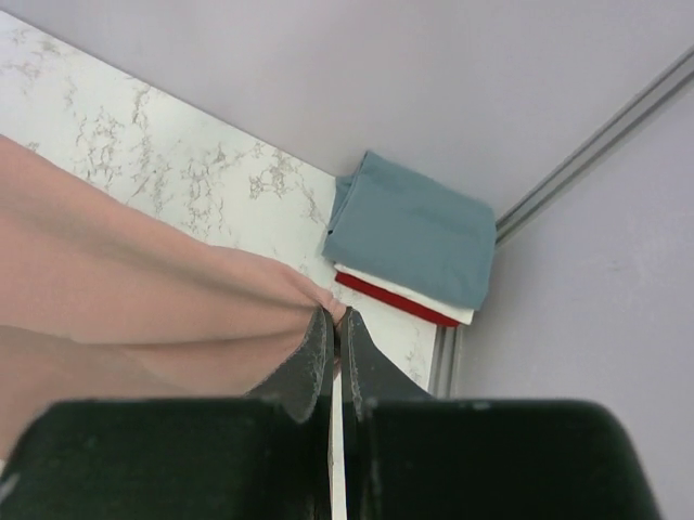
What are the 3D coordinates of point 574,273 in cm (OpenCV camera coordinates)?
(30.6, 1.7, 56.2)

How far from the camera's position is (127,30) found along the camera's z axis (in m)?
0.68

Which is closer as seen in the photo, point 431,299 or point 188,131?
point 431,299

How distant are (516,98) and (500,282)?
298 mm

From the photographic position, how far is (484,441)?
3.2 centimetres

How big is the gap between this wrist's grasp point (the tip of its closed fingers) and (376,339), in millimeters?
513

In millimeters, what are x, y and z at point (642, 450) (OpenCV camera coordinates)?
(266, 169, 374)

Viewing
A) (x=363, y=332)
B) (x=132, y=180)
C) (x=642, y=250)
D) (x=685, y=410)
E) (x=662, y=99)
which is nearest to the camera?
(x=363, y=332)

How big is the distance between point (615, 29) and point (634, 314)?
13.83 inches

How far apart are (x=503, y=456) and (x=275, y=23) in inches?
27.44

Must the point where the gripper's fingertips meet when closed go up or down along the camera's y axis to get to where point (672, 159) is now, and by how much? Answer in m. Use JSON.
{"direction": "up", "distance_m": 0.139}

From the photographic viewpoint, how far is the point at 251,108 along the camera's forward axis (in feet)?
2.42

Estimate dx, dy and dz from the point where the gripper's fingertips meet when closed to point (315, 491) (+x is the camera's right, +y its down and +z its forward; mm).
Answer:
(-3, 13, -87)

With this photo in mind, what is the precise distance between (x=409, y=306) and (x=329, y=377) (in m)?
0.61

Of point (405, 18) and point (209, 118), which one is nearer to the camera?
point (405, 18)

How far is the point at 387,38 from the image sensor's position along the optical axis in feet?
1.94

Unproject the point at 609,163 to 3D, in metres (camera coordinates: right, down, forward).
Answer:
(0.374, -0.138, 0.592)

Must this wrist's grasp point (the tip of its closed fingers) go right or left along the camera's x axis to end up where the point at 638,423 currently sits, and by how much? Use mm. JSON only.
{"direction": "right", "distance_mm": 274}

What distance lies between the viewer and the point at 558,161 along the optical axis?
66.7 centimetres

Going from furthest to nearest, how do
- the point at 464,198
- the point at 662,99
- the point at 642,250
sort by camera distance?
the point at 464,198
the point at 662,99
the point at 642,250

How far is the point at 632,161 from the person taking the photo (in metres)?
0.55

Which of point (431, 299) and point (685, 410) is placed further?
point (431, 299)

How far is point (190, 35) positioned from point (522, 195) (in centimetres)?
60.6

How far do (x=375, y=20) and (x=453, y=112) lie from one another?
17.7 cm

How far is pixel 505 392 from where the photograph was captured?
58.1cm

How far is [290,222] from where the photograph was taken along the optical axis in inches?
27.78

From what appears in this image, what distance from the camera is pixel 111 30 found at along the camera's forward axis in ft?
2.27
